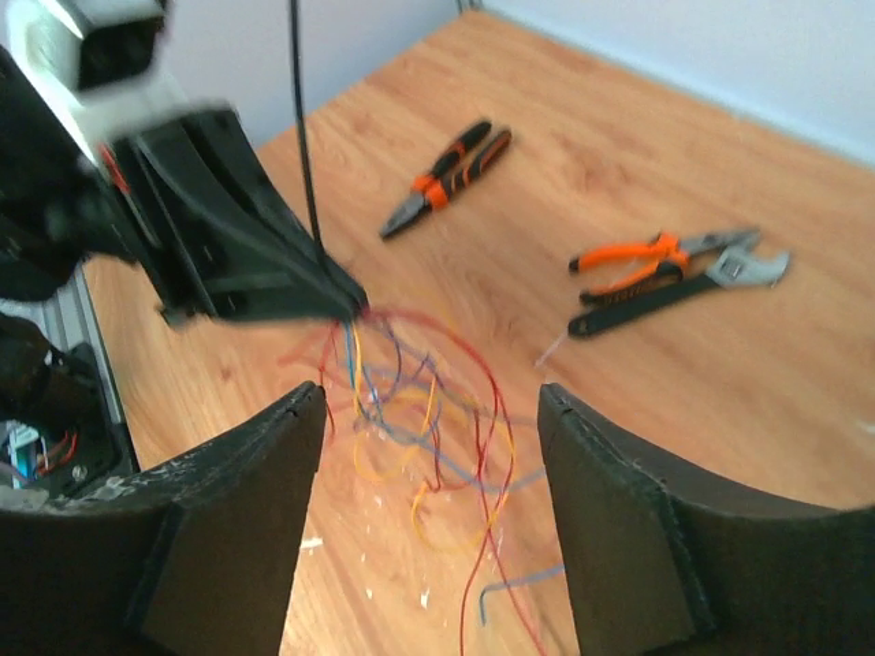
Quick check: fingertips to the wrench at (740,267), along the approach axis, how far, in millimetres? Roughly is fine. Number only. 247
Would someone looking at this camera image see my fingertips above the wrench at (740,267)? no
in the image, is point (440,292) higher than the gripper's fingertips yes
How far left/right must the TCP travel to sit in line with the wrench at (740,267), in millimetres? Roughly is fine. right: 267
